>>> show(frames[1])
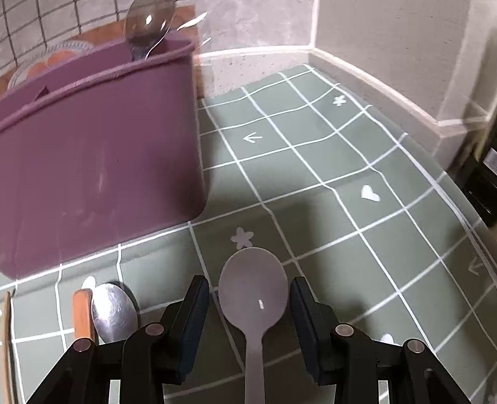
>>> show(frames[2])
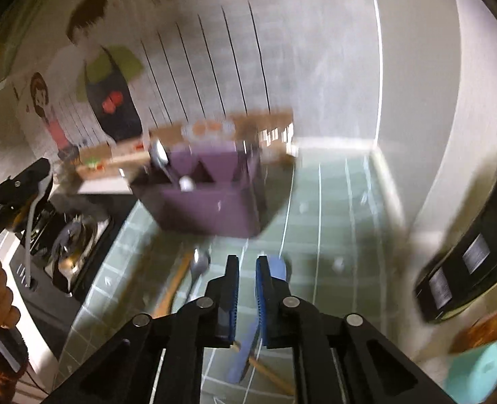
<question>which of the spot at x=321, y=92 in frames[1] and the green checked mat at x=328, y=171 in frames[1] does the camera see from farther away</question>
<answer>the spot at x=321, y=92 in frames[1]</answer>
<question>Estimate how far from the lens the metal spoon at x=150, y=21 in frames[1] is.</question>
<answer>~11.2 centimeters</answer>
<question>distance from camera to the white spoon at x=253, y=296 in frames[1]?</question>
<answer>~11.4 centimeters</answer>
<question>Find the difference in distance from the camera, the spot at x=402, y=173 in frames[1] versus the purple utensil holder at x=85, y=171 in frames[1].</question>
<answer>~7.7 centimeters</answer>
